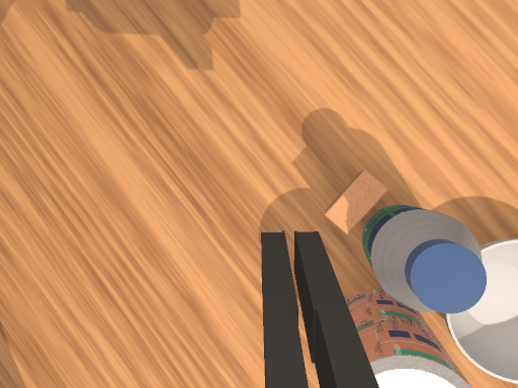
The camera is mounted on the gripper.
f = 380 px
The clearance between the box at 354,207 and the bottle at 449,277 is 0.009 m.
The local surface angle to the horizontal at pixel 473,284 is 0°.
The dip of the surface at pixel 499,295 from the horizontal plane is 0°.
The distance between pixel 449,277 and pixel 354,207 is 0.080 m.
